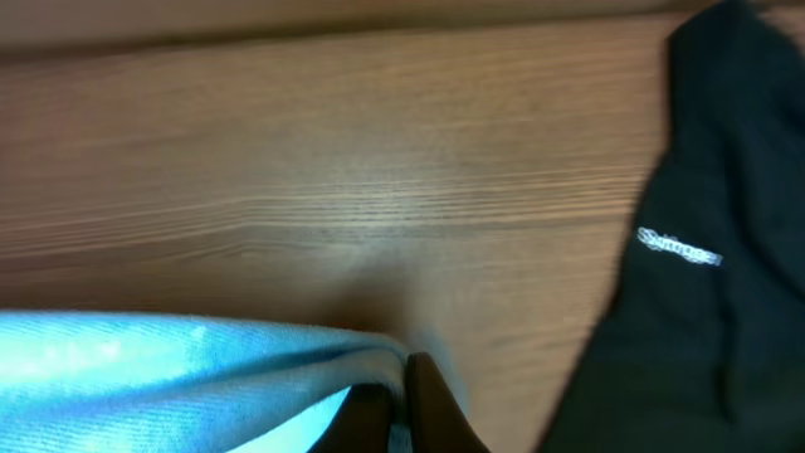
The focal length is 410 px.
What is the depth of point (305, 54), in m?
0.328
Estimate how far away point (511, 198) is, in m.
0.323
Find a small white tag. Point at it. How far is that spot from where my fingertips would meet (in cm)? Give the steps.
Where the fingertips would meet: at (397, 374), depth ≈ 9.5 cm
Small white tag: at (663, 243), depth ≈ 31.6 cm
Ahead = object depth - fingertip depth = 31.6 - 9.5 = 22.1 cm
Right of the fingertips ≈ 20.7 cm
Down from the fingertips ≈ -2.0 cm
Distance = √(ahead² + right² + down²) = √(22.1² + 20.7² + (-2.0)²) = 30.3 cm
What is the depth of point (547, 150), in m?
0.328
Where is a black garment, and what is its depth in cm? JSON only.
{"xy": [688, 381], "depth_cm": 30.6}
